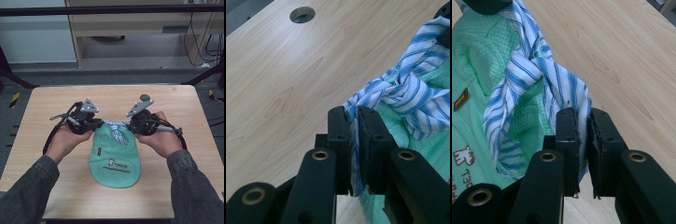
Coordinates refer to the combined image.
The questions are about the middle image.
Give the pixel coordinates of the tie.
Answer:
[356,140]

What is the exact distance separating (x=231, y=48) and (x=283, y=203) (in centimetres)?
36.2

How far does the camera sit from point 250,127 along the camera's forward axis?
27.4cm

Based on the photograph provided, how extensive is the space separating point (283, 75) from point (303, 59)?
0.137ft

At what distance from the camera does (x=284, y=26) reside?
36.6cm

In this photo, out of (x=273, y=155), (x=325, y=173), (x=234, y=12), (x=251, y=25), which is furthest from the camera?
(x=234, y=12)

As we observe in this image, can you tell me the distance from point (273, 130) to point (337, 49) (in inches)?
6.42

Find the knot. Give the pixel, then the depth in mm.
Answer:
(401, 91), 101 mm

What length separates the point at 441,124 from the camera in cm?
11.3

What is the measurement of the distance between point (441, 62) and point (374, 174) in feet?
0.33

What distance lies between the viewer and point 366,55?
0.32 metres

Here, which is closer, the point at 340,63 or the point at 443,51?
the point at 443,51

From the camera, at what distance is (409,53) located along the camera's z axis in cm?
11.9

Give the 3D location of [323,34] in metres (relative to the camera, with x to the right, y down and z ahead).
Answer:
(-0.025, -0.135, 0.350)

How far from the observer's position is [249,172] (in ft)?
0.81

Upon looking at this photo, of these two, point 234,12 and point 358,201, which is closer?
point 358,201

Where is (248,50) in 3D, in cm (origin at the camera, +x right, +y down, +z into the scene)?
(-15.4, -10.6, 34.4)

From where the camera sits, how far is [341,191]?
78 mm

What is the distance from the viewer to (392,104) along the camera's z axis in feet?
0.34
